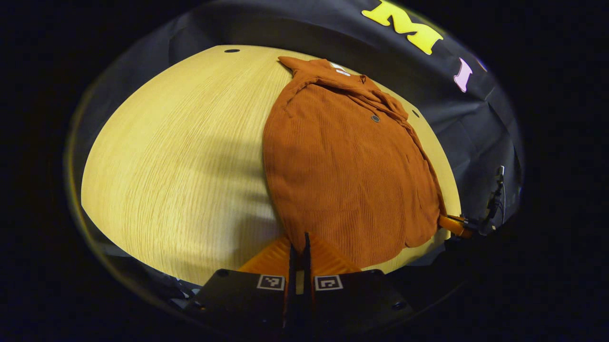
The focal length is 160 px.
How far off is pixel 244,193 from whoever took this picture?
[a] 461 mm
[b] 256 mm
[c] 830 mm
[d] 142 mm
d

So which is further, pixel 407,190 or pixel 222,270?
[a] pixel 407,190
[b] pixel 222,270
a

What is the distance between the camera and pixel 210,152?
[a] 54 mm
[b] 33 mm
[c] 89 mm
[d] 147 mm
d

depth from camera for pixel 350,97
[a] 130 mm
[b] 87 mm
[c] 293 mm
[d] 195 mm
c

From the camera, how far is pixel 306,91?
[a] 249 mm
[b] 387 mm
a

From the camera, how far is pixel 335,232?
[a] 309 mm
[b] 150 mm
b

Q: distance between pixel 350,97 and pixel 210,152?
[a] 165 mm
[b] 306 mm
b

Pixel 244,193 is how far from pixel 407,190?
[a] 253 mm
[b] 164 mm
a

